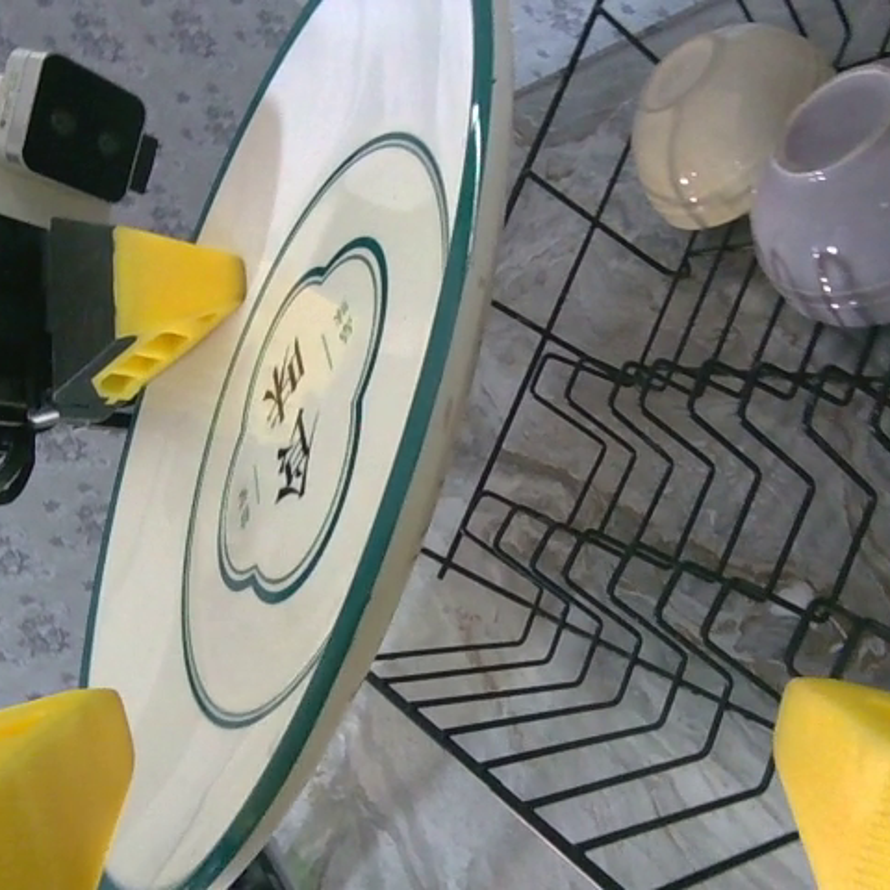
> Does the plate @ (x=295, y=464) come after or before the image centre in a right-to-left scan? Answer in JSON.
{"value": "after"}
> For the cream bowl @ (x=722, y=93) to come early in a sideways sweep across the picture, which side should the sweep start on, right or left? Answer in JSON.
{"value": "right"}
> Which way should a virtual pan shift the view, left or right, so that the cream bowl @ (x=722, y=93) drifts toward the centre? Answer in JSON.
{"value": "right"}
